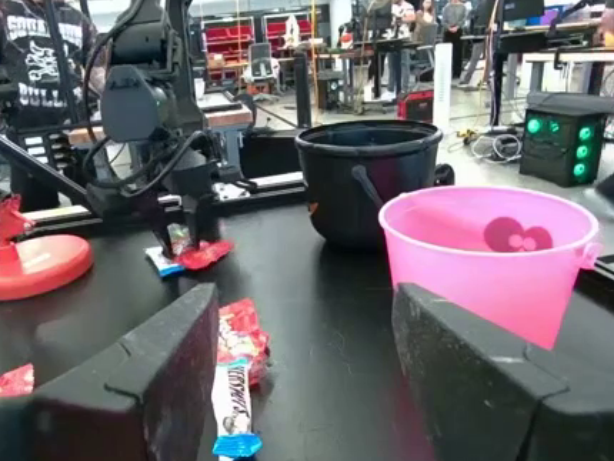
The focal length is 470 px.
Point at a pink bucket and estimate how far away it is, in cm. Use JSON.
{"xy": [457, 224], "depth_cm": 41.4}
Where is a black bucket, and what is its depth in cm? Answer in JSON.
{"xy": [369, 160], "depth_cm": 49.7}
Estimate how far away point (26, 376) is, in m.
0.39
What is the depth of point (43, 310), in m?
0.52
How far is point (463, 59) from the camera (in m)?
4.77
